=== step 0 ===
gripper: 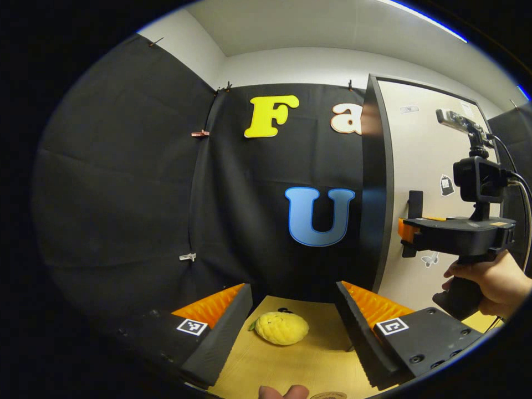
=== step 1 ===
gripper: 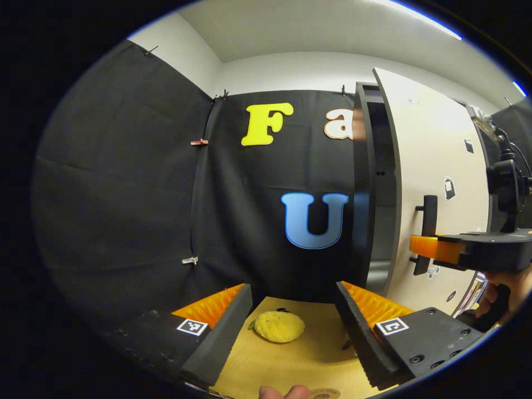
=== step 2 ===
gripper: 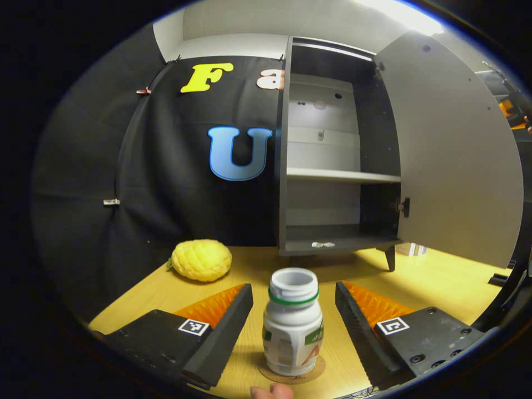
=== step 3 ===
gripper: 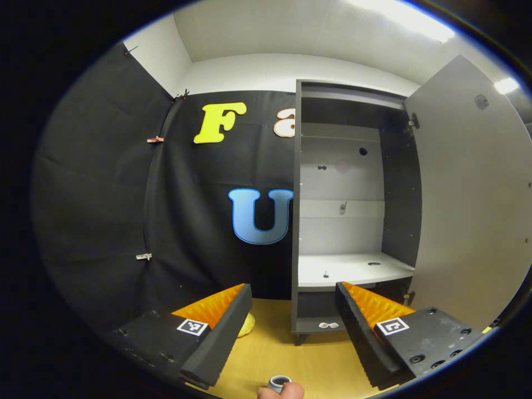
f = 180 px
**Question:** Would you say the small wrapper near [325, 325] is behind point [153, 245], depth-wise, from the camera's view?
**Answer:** no

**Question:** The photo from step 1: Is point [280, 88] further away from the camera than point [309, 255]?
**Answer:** yes

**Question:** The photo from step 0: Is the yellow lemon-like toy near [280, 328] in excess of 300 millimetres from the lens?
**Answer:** yes

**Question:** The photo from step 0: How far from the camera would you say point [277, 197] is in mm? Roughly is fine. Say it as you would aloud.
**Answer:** eight hundred sixteen millimetres

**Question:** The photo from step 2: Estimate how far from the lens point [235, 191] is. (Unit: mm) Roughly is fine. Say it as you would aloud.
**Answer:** eight hundred twenty-three millimetres

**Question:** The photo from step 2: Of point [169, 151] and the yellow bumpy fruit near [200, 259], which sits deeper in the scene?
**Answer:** point [169, 151]

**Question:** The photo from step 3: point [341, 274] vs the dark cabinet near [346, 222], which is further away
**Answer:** the dark cabinet near [346, 222]

